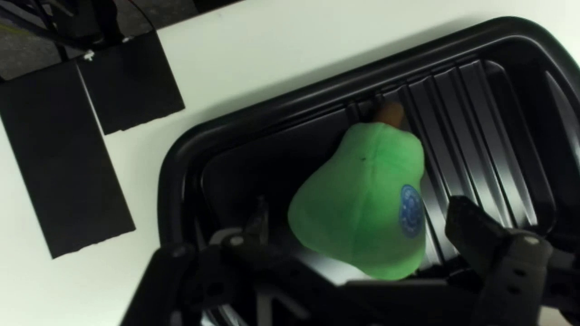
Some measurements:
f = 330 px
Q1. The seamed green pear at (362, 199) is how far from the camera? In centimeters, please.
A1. 14.6

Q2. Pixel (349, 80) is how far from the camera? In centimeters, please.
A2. 18.1

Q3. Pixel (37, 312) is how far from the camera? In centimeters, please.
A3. 19.9

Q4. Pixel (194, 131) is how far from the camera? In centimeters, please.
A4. 17.6

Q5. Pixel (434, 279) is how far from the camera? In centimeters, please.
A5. 20.9

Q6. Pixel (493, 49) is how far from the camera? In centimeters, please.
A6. 19.0

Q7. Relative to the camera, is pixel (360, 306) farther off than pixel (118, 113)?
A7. No

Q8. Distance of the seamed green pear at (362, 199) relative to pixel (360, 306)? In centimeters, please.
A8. 7.3

